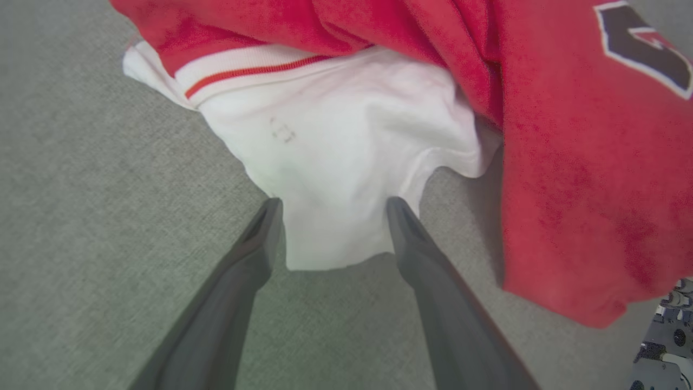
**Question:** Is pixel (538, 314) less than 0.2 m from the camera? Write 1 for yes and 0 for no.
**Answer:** 1

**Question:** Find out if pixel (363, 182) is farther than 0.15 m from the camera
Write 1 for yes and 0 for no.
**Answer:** 0

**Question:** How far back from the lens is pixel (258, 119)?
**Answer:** about 0.113 m

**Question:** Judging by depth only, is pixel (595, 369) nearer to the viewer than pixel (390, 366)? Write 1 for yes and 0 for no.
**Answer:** 0

